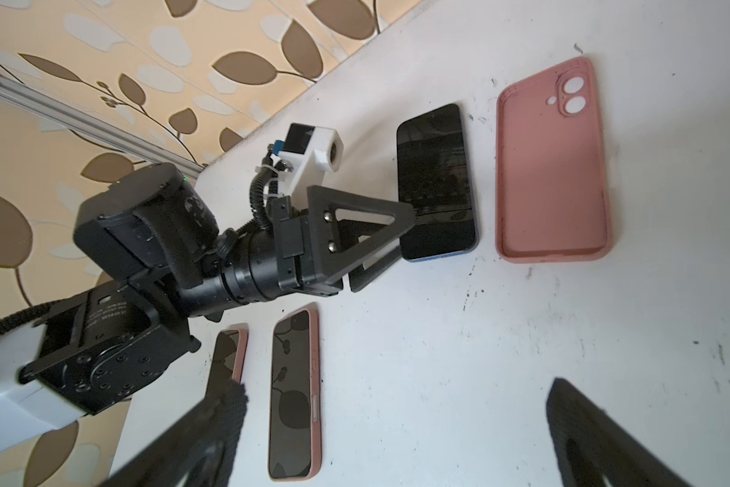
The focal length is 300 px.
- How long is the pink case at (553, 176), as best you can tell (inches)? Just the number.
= 6.1
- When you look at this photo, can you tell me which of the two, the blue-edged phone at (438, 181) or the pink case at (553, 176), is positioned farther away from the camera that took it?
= blue-edged phone
